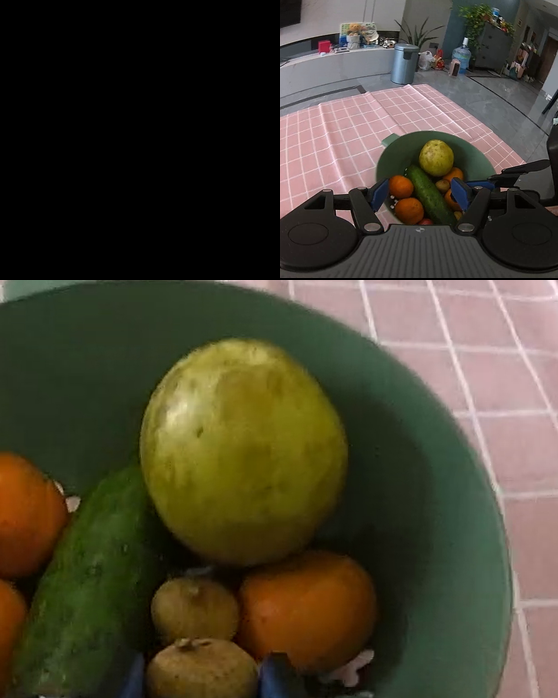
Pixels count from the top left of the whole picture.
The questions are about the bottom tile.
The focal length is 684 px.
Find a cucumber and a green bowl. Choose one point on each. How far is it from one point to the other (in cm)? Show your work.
Cucumber: pixel (93, 586), depth ≈ 19.4 cm
Green bowl: pixel (433, 477), depth ≈ 18.1 cm
Difference in the image plane ≈ 10.0 cm
Depth difference = 19.4 - 18.1 = 1.3 cm
Distance = √(difference in the image plane² + depth difference²) = √(10.0² + 1.3²) = 10.1 cm
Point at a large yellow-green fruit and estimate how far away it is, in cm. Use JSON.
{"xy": [245, 451], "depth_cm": 17.8}
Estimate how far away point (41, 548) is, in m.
0.21
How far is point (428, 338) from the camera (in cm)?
31.3
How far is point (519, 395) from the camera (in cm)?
28.8
